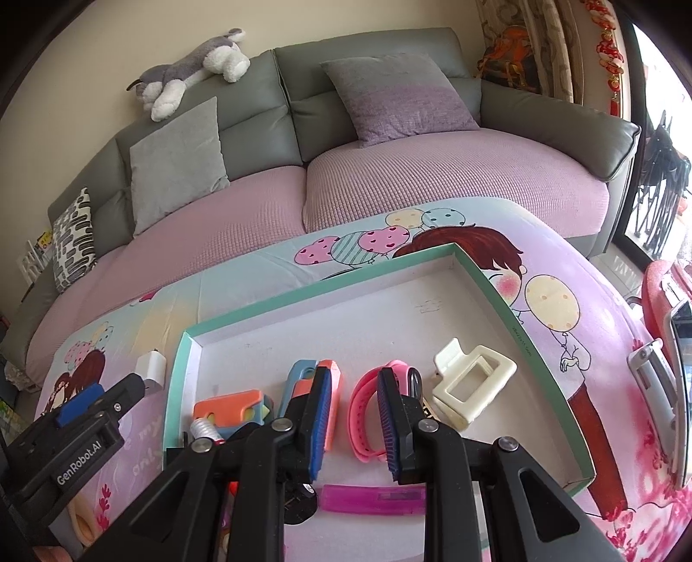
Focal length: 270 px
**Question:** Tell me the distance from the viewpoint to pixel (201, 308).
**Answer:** 30.9 cm.

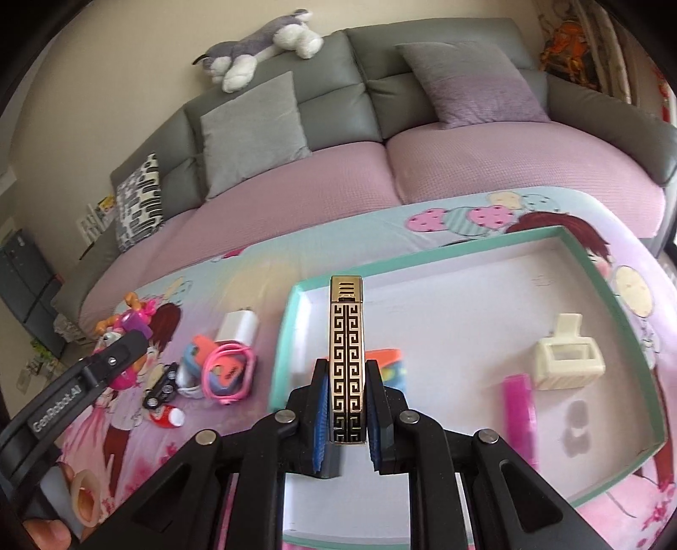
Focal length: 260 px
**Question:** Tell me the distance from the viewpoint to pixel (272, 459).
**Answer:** 6.0 cm.

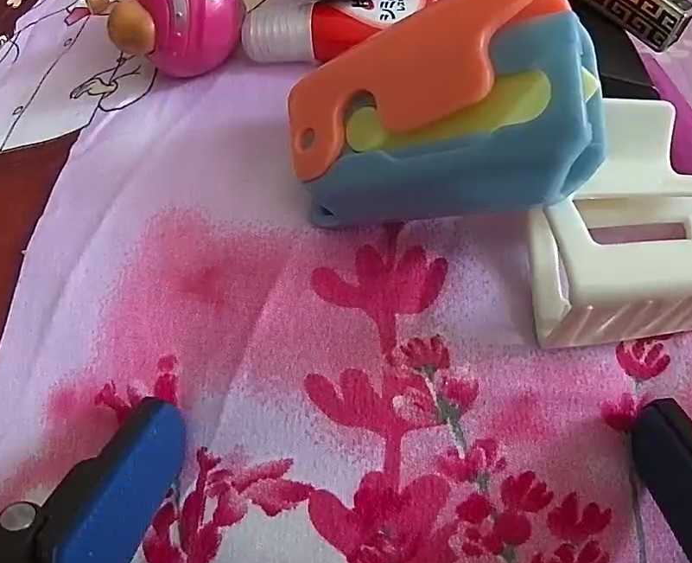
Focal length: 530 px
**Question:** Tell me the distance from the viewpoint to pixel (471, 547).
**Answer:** 9.2 cm.

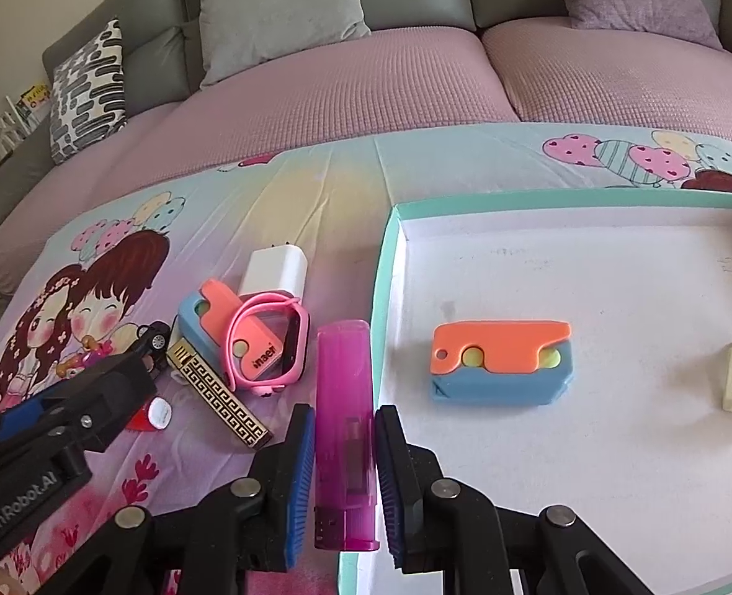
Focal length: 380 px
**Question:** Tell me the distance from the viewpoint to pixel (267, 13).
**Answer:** 64.0 cm.

